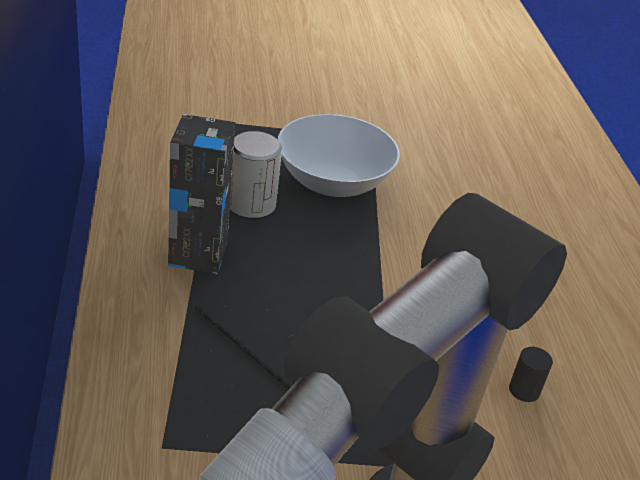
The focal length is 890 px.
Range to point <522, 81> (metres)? around 1.77 m
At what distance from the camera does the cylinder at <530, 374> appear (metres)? around 1.07 m
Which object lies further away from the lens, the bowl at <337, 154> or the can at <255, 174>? the bowl
